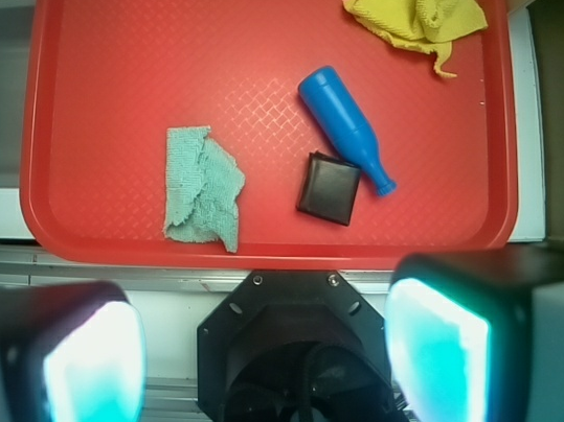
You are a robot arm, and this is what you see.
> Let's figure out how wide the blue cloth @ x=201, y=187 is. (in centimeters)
6.0 cm
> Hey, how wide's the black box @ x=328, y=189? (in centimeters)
4.1 cm
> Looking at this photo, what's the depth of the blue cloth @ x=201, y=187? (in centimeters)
26.7 cm
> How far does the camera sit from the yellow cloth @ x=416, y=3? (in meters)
0.280 m
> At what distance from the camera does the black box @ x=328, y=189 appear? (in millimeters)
268 mm
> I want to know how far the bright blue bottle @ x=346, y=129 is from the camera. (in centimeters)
26.5 cm
